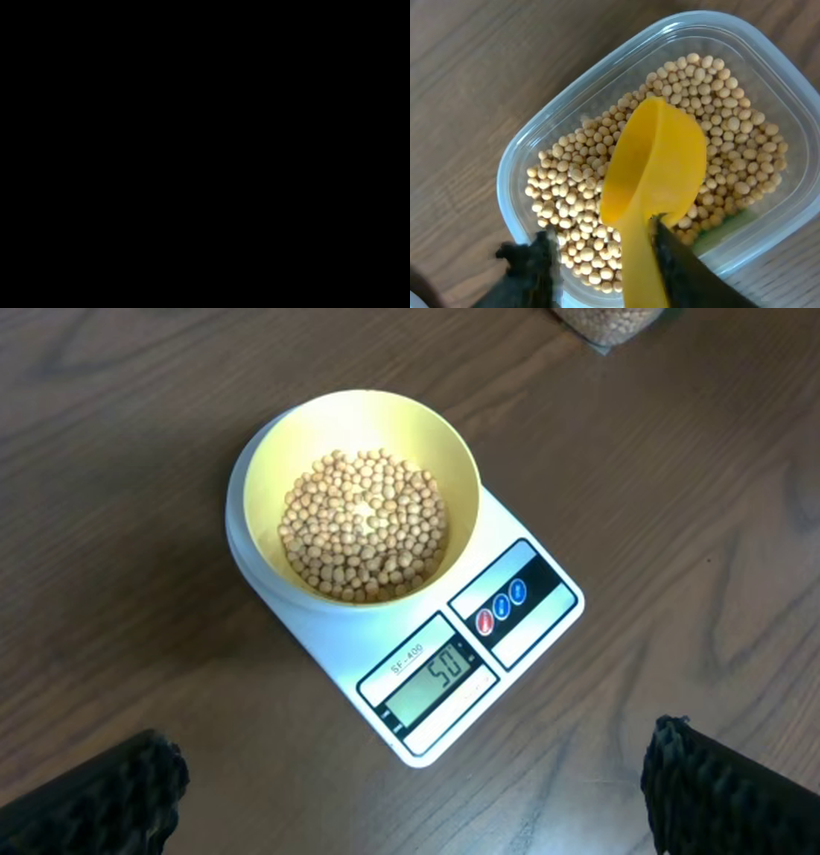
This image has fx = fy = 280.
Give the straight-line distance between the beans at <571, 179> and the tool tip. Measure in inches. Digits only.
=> 3.0
